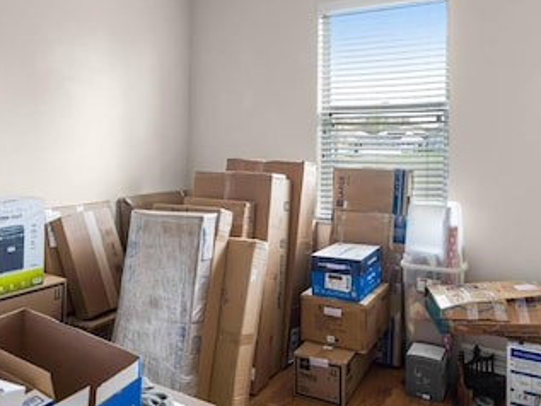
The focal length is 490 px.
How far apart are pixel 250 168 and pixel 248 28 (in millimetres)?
1172

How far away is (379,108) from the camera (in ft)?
11.2

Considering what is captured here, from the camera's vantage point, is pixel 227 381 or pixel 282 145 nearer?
pixel 227 381

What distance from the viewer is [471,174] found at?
3136 mm

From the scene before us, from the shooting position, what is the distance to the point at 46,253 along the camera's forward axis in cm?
283

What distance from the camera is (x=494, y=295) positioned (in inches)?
107

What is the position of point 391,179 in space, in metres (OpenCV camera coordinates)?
(0.77, -0.16, 3.19)

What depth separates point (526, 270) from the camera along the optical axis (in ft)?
9.94

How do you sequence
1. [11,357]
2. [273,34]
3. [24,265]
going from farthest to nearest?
[273,34] → [24,265] → [11,357]

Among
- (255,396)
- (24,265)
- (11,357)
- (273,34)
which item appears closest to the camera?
(11,357)

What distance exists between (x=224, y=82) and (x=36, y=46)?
1.50 m

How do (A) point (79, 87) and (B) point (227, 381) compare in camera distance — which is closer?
(B) point (227, 381)

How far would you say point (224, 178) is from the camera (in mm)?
3219

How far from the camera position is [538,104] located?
292cm

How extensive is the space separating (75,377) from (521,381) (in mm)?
2116

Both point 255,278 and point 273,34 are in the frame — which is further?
point 273,34

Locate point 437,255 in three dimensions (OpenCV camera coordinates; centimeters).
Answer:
(99, 30, 302)

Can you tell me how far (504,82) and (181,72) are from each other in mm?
2404

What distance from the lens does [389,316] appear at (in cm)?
323

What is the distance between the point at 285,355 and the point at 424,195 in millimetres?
1383

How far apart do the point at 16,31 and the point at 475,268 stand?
3.09 meters

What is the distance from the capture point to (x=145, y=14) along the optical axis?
357cm

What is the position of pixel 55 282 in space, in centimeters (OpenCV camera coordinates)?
(-113, 41, 260)
